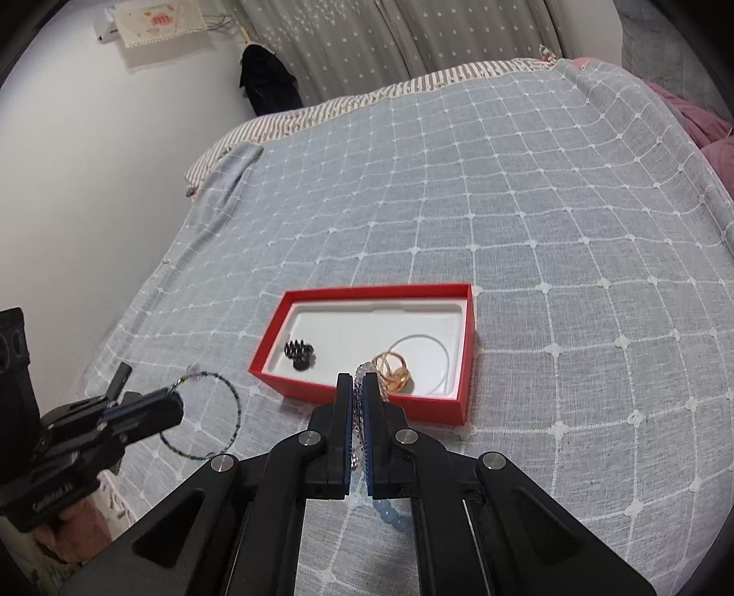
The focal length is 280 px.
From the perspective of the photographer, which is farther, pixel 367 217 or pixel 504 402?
pixel 367 217

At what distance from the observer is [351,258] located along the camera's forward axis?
1.250 feet

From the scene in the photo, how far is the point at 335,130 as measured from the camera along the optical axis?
74.6 centimetres

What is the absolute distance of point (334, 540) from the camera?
15.8 centimetres

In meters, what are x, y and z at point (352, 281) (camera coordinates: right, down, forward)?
(-0.008, -0.034, 0.346)

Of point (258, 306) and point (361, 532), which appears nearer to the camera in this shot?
point (361, 532)

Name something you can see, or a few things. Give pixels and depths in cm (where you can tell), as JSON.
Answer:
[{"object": "grey-blue grid-pattern blanket", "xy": [504, 206], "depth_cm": 34.2}, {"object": "pale blue bead bracelet", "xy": [390, 515]}, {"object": "white wall", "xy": [92, 160]}, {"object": "thin white ring", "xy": [440, 361]}]

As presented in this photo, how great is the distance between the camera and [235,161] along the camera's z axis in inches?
33.30

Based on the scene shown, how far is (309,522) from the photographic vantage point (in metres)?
0.174

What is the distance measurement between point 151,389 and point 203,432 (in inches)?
7.96

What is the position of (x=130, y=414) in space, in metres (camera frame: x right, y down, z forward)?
(-0.118, 0.054, 0.102)

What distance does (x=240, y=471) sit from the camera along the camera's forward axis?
6.4cm

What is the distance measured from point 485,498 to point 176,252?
0.944 meters

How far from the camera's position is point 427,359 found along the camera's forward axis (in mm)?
202

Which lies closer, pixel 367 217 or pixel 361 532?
pixel 361 532

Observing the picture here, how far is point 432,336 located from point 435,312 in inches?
0.81

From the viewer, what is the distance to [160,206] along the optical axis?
4.814ft

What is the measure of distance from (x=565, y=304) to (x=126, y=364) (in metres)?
0.773
